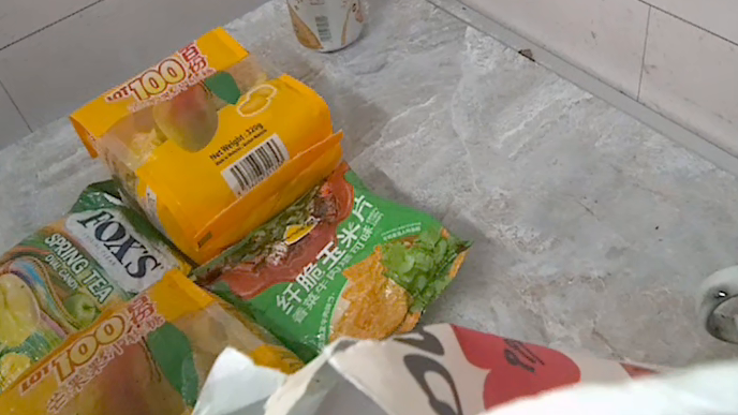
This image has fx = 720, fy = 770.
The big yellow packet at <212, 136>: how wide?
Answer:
5.3 inches, roughly.
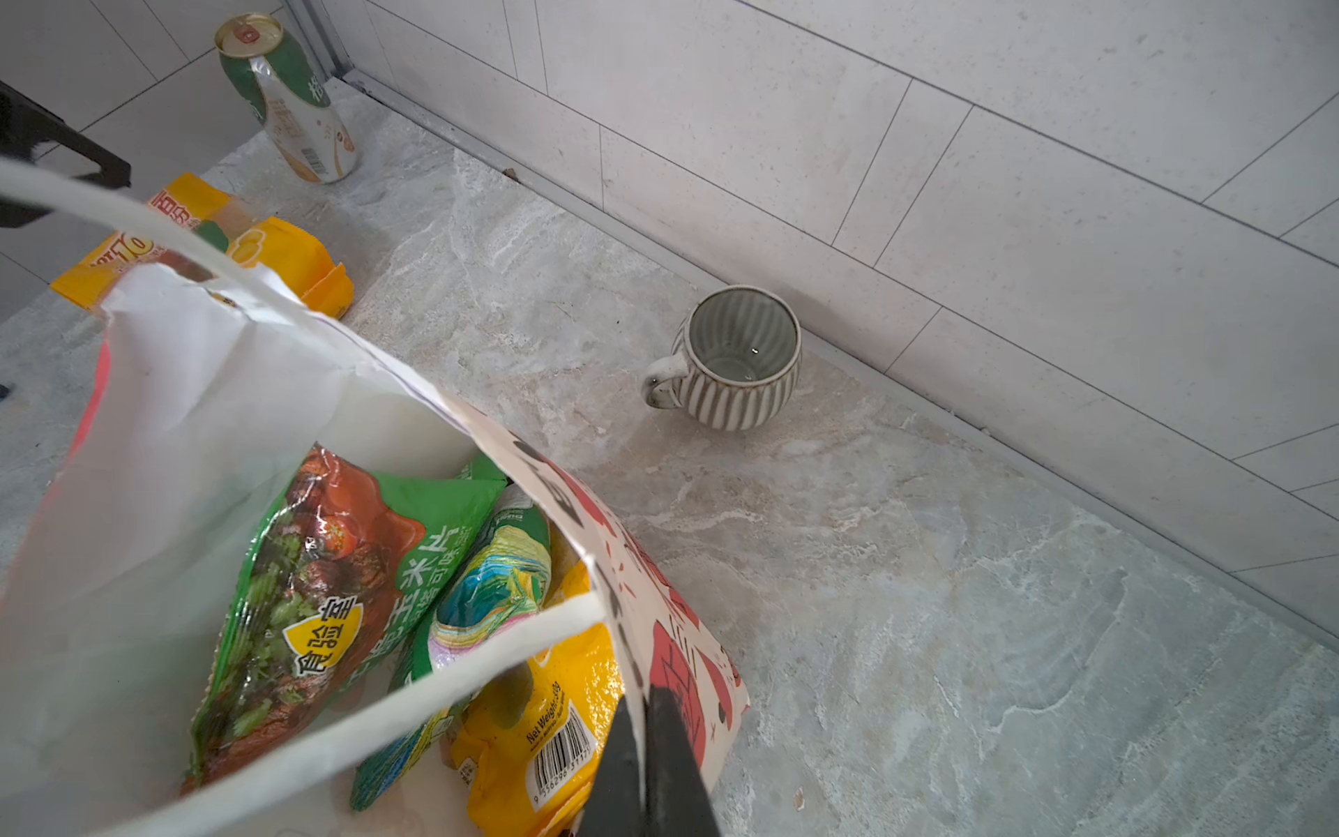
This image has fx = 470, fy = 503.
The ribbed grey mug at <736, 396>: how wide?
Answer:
3.6 inches, roughly.
